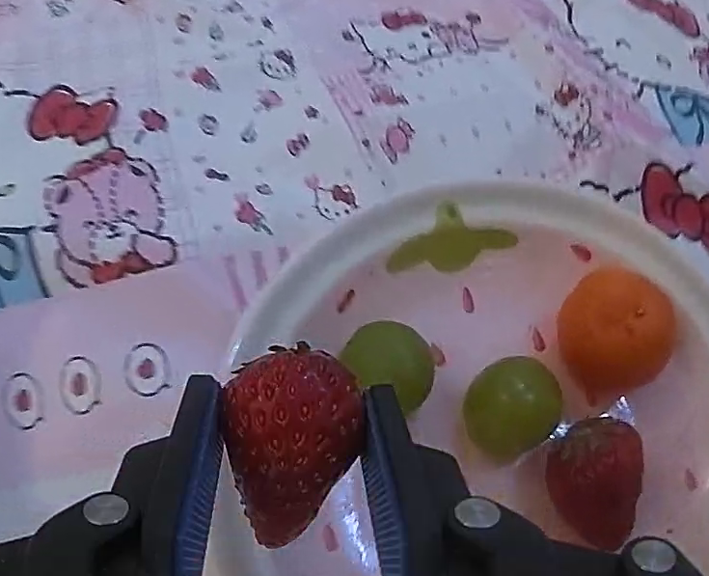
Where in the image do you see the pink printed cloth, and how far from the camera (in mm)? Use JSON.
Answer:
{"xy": [91, 34], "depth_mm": 253}

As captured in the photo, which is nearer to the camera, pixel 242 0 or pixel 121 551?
pixel 121 551

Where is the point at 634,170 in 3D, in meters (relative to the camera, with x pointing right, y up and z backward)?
(0.117, 0.046, -0.224)

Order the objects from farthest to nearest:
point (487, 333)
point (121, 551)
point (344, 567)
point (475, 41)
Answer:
1. point (475, 41)
2. point (487, 333)
3. point (344, 567)
4. point (121, 551)

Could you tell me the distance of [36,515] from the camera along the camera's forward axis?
0.524 feet

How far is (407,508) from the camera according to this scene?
83 mm

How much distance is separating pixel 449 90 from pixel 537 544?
21.1 centimetres

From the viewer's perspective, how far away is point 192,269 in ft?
0.629

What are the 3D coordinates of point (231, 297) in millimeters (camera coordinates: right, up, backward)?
(-40, -3, -191)

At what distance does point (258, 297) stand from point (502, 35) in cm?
18.6

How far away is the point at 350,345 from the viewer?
0.184 meters

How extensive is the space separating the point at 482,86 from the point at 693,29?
0.156 meters

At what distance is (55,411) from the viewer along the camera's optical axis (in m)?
0.171

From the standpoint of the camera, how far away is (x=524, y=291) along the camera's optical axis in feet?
0.709

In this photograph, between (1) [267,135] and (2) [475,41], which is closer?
(1) [267,135]

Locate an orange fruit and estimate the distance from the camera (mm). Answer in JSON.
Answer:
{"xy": [614, 327], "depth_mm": 181}

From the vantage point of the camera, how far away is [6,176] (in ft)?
0.681

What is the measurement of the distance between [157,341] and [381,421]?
0.335 ft

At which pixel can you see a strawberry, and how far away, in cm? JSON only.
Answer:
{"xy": [291, 437], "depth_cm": 10.5}

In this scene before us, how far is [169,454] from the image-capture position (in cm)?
9.0
